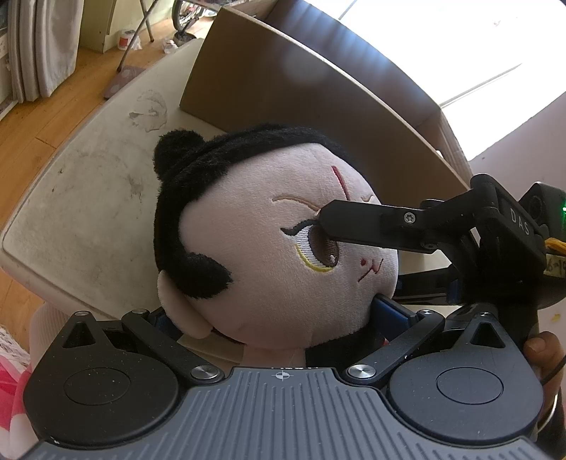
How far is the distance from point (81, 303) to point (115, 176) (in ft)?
0.316

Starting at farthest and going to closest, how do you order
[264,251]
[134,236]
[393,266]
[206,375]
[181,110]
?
[181,110]
[134,236]
[393,266]
[264,251]
[206,375]

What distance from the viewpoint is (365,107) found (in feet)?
0.658

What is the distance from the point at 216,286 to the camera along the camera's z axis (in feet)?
0.328

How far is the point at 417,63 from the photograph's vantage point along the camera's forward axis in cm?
147.1

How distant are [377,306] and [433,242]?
0.134ft

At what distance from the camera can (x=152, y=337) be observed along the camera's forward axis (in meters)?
0.075

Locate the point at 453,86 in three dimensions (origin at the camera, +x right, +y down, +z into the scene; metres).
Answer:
(1.064, -0.927, 1.228)

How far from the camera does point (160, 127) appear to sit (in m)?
0.205

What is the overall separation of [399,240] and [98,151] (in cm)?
21.6

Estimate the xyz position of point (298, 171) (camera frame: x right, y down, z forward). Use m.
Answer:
(0.006, -0.027, 0.112)

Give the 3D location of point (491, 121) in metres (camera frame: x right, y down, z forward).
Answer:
(1.209, -0.657, 1.097)

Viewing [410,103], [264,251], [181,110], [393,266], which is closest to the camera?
[264,251]

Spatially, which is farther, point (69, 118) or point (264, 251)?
point (69, 118)

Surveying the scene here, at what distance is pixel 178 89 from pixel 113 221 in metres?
0.166

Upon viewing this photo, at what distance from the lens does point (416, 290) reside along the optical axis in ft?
0.575

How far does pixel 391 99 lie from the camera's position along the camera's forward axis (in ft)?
1.404

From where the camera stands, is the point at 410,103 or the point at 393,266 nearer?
the point at 393,266

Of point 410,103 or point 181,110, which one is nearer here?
point 181,110

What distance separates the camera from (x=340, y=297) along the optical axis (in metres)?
0.112

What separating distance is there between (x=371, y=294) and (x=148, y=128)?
21.6 centimetres

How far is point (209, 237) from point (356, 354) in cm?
8.6

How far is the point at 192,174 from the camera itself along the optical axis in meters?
0.104
